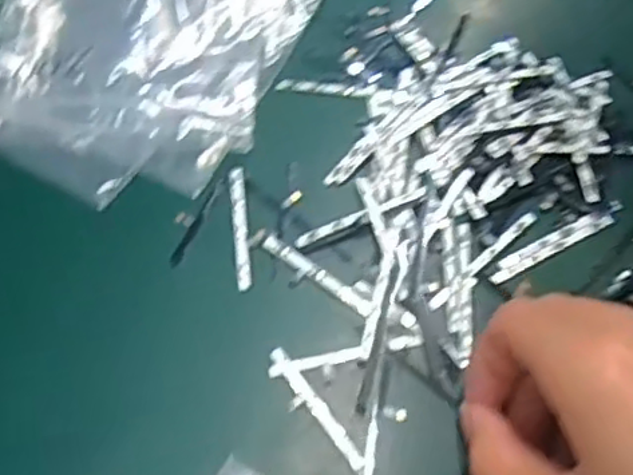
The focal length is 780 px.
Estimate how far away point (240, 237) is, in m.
0.33
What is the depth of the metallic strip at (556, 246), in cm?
32.3
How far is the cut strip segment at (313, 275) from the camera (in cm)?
31.8
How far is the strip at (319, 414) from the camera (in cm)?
28.9
